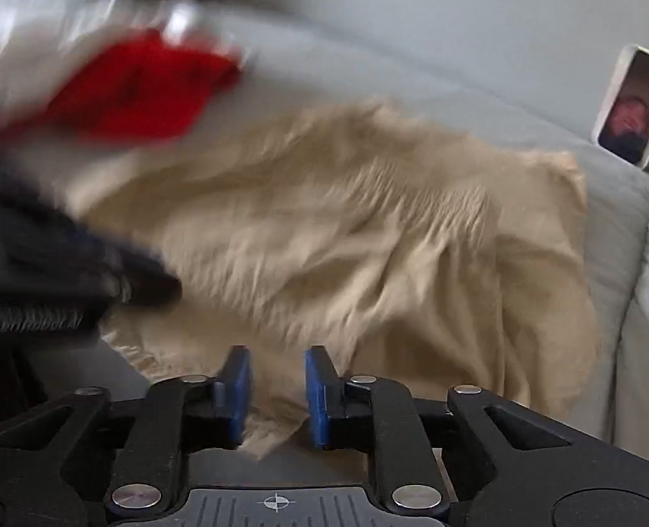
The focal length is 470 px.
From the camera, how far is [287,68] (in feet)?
1.81

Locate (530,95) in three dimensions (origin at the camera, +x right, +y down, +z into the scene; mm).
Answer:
(299, -238, 598)

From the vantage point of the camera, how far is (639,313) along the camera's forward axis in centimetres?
30.4

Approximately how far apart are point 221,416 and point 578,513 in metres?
0.07

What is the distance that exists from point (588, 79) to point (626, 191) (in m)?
0.18

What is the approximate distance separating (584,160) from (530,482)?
1.804ft

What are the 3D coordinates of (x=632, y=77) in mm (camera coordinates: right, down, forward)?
(426, -249, 505)

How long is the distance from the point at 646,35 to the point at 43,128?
2.423ft

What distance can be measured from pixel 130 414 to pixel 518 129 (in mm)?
562

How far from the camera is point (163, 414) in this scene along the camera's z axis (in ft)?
0.26

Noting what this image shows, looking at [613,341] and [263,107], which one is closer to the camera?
[613,341]

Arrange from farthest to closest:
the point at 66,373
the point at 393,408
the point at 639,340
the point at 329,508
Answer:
the point at 639,340, the point at 66,373, the point at 393,408, the point at 329,508

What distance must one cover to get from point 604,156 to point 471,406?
578 mm

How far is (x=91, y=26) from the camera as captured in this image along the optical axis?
316 millimetres

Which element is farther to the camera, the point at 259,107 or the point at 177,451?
the point at 259,107

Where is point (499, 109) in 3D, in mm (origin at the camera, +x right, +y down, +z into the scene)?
(231, -198, 562)

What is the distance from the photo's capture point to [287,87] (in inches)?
19.84

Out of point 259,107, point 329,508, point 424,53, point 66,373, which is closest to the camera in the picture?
point 329,508

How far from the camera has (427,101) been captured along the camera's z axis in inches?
21.10

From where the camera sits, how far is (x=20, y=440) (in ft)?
0.22

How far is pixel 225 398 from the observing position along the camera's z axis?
0.309 ft

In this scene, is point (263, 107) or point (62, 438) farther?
point (263, 107)

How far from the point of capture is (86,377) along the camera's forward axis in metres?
0.21
